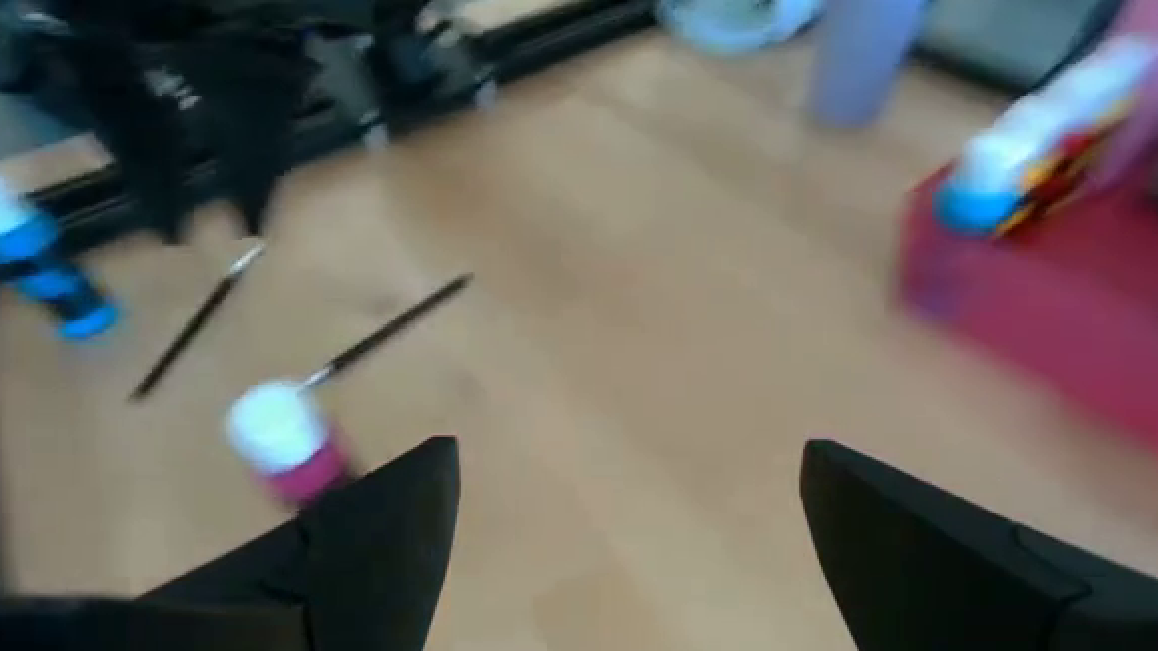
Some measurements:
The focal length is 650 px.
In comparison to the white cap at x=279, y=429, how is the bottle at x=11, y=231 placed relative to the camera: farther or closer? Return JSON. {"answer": "farther"}
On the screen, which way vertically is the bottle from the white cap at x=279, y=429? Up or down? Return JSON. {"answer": "up"}
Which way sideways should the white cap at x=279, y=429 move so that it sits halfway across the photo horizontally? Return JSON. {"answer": "right"}
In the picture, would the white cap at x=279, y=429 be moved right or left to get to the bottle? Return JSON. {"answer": "left"}
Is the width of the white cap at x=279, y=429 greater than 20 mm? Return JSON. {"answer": true}
